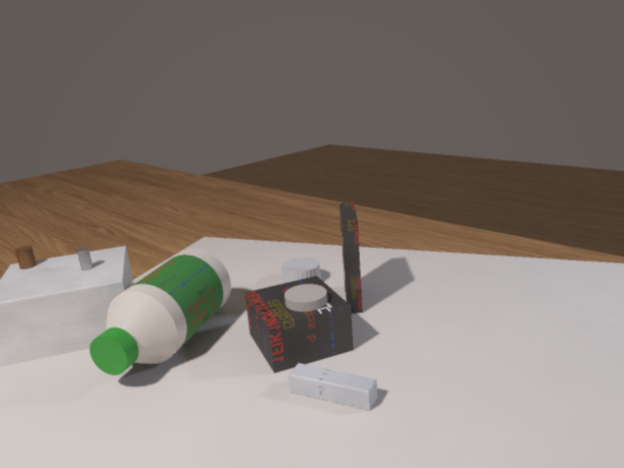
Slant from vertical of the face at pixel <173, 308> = 31°
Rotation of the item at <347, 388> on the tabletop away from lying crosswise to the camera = 26°
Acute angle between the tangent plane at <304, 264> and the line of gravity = 90°
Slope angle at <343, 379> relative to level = 1°
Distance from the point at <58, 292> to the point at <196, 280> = 0.105 metres
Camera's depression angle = 19°
